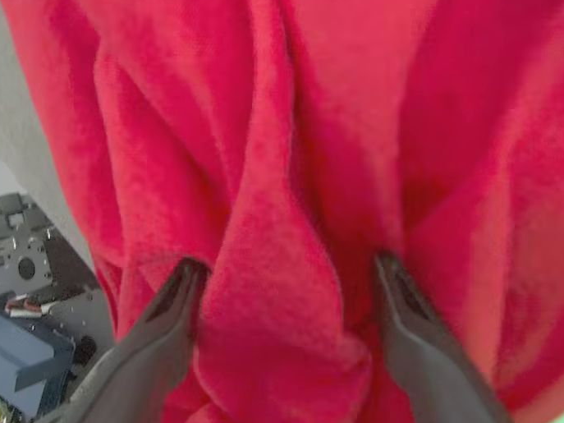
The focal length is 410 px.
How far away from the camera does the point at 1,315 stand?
40.4 centimetres

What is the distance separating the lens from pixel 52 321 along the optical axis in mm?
411

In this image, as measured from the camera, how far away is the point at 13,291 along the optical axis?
39.5 centimetres

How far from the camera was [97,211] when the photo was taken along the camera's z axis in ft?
0.420

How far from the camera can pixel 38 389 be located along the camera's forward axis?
0.377 meters

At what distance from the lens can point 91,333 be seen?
0.397m

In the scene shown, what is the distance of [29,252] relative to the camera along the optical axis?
14.82 inches
